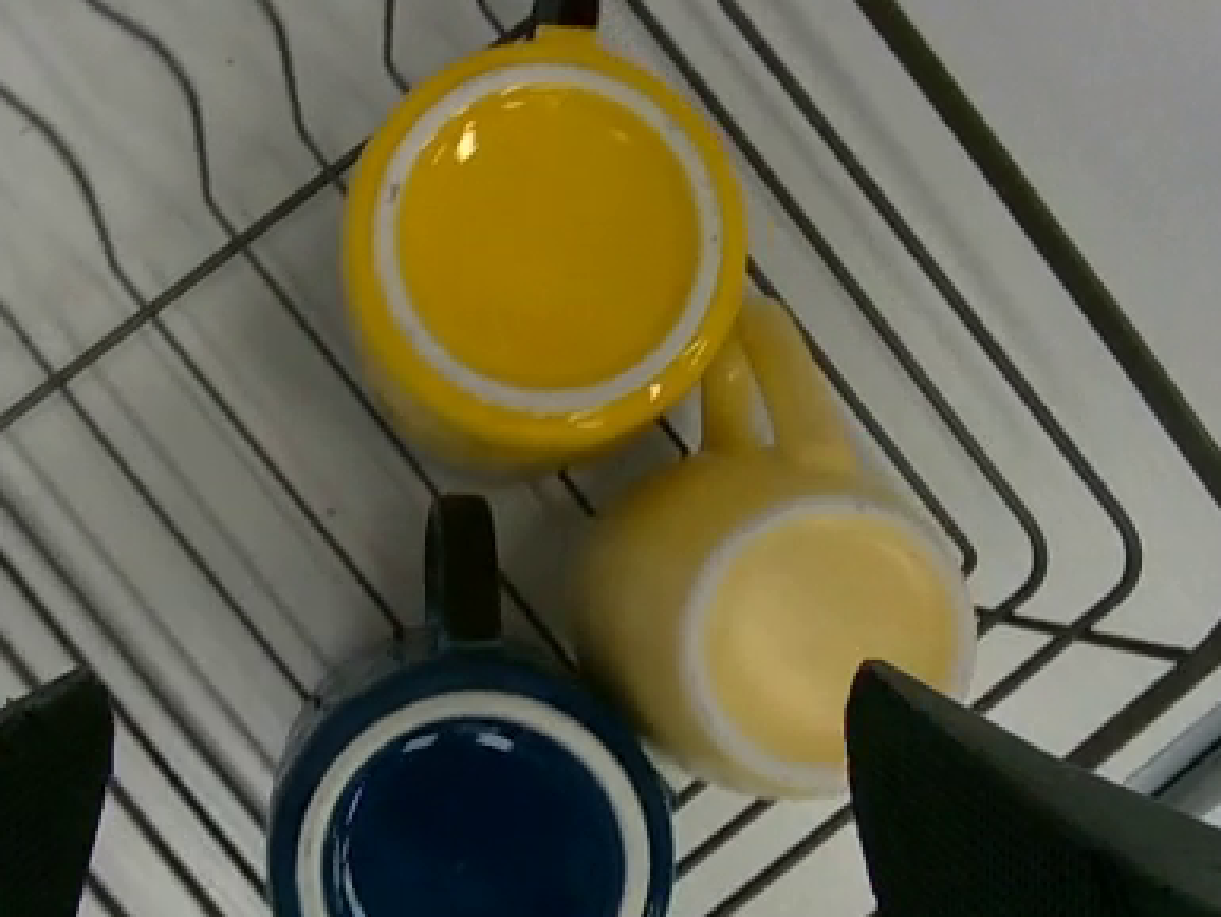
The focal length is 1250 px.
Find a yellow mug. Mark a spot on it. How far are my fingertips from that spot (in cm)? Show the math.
Where the fingertips would meet: at (466, 694), depth: about 14.9 cm
Yellow mug: at (543, 249), depth: about 24.8 cm
Forward = object depth - fingertip depth = 24.8 - 14.9 = 9.9 cm
Right of the fingertips: about 1.4 cm
Down from the fingertips: about -7.6 cm
Distance = sqrt(forward^2 + right^2 + down^2) = sqrt(9.9^2 + 1.4^2 + (-7.6)^2) = 12.6 cm
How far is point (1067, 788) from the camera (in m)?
0.103
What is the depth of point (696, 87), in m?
0.355
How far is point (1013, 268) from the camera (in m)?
0.364
